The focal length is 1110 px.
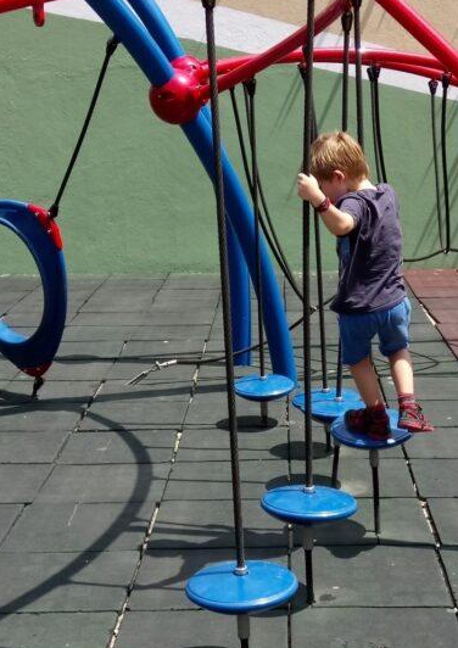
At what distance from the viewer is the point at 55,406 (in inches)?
215

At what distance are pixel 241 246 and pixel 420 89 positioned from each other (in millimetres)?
3763

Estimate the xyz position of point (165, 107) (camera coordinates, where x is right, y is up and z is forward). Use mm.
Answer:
(-267, 905, 4636)

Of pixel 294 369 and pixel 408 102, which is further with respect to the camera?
pixel 408 102

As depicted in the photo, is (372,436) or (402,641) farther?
(372,436)

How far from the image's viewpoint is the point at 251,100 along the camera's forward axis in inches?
182

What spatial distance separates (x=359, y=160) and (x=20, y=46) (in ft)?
17.9

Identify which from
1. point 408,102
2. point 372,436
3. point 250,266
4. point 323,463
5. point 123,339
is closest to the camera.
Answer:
point 372,436

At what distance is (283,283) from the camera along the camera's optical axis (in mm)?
8446

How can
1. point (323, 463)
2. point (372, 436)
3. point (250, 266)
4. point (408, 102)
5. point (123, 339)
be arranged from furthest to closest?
point (408, 102) > point (123, 339) > point (250, 266) > point (323, 463) > point (372, 436)

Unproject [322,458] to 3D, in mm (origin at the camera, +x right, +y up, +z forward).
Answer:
(390, -562, 4631)

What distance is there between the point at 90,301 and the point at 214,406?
2725 millimetres

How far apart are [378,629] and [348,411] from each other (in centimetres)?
99

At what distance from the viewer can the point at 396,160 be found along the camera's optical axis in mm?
8682

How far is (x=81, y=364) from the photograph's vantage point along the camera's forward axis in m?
6.25

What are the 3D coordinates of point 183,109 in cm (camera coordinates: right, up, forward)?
(-19, 90, 464)

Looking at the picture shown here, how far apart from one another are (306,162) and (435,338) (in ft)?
11.0

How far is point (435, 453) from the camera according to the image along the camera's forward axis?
463 centimetres

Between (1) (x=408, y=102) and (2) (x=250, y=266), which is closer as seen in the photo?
(2) (x=250, y=266)

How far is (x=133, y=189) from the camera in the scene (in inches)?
345

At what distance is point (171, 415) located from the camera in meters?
5.27

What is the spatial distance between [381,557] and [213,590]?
3.11 feet

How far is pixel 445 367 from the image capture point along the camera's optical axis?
6.02m
